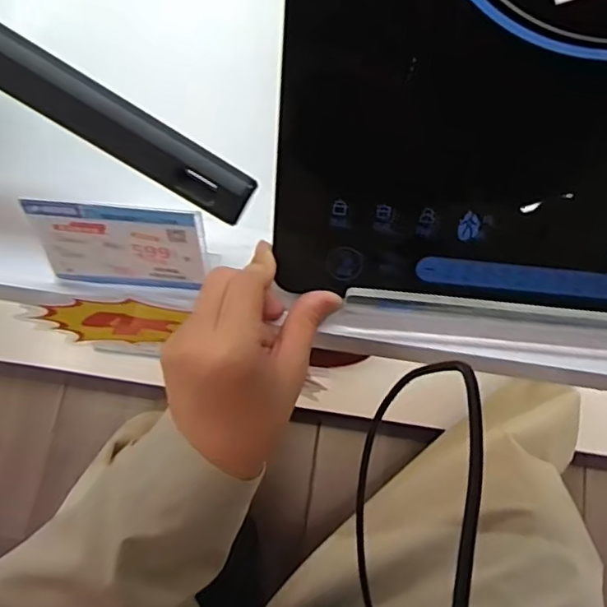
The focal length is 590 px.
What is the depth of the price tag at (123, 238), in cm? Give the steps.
Endpoints: (37, 238), (205, 251)
True size: about 9.6 cm
Apparent size = sqrt((205 - 37)^2 + (251 - 238)^2) = 169 px
Distance = focal length * true size / apparent size = 590 * 9.6 / 169 = 33.5 cm
